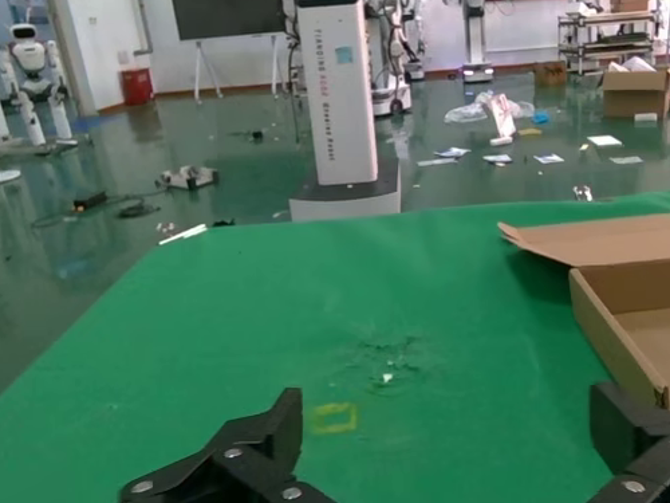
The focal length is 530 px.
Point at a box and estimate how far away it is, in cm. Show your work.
Location: (622, 3)
Edges: (611, 3), (647, 1)
Size in the image = √((647 − 611)² + (3 − 1)²) = 36 px
Physical size ≈ 36.6 cm
Distance from the camera = focal length × physical size ÷ size in the image = 530 × 36.6 ÷ 36 = 538.8 cm
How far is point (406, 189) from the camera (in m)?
3.17
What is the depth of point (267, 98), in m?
6.15
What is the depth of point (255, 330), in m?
0.54
